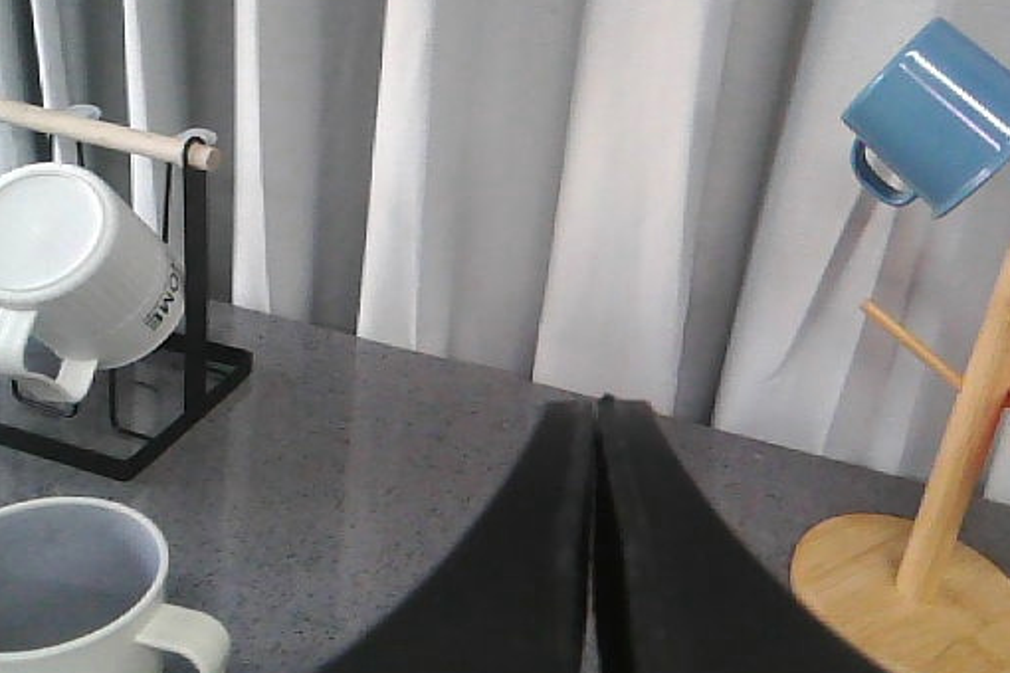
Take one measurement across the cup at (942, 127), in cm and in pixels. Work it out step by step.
Physical span ≈ 6.6 cm
Opposite edges: (883, 68), (990, 175)
Apparent span = √((990 - 883)² + (175 - 68)²) = 151 px
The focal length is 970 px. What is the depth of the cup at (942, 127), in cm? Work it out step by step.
Distance from the camera = focal length × physical span / apparent span = 970 × 6.6 / 151 = 42.4 cm
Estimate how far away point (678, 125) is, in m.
0.61
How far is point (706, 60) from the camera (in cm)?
58.6
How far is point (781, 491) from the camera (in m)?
0.62
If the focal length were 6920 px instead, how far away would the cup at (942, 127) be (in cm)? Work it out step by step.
Distance from the camera = focal length × physical span / apparent span = 6920 × 6.6 / 151 = 302.5 cm
